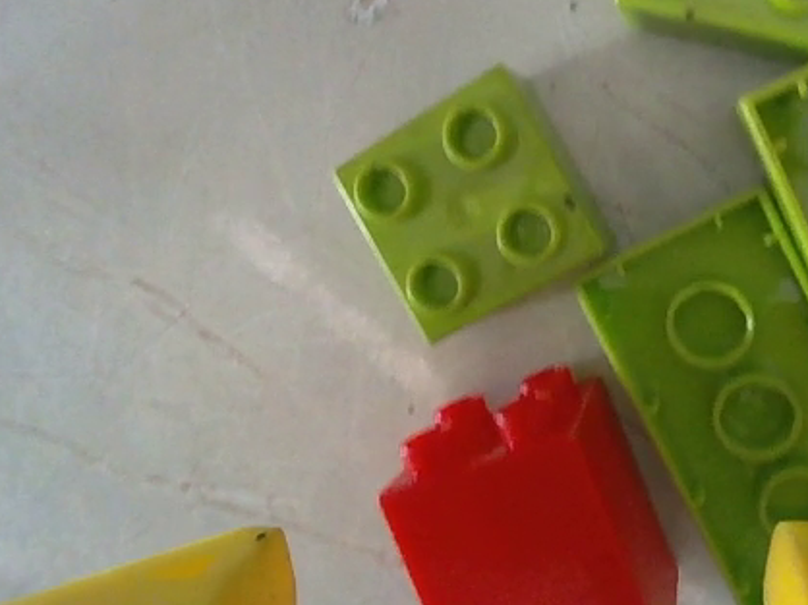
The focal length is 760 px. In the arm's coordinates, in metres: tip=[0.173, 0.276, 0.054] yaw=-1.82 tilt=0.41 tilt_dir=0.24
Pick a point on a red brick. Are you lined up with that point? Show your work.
Red brick: at (534, 586)
Spot straight below the gripper: (544, 523)
Offset right in the picture ≈ -0.002 m
Offset up in the picture ≈ -0.010 m
Picture right, in the arm's axes = (cos(yaw), sin(yaw)) = (cos(-1.82), sin(-1.82)) = (-0.247, -0.969)
Picture up, in the arm's axes = (-sin(yaw), cos(yaw)) = (0.969, -0.247)
Move = offset right × picture right + offset up × picture up = -0.002 × (-0.247, -0.969) + (-0.010) × (0.969, -0.247) = (-0.009, 0.004) m
Target = tip + move = (0.173, 0.276) + (-0.009, 0.004) = (0.164, 0.280) m
Length of the move = √((-0.009)² + 0.004²) = 0.010 m
Lined up (within 0.02 m)? 0.010 < 0.02, so yes
